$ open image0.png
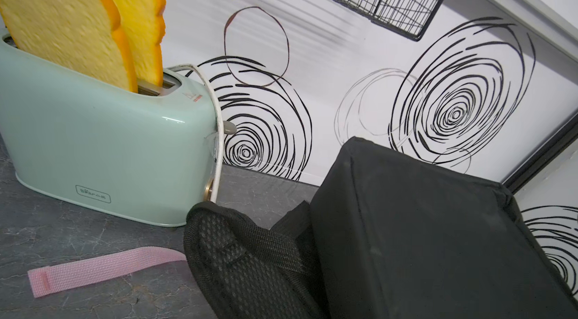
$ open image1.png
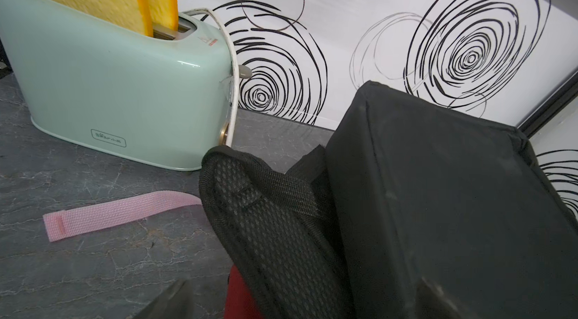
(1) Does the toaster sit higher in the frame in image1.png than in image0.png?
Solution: Yes.
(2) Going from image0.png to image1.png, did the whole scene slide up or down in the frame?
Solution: Up.
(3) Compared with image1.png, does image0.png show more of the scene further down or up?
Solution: Up.
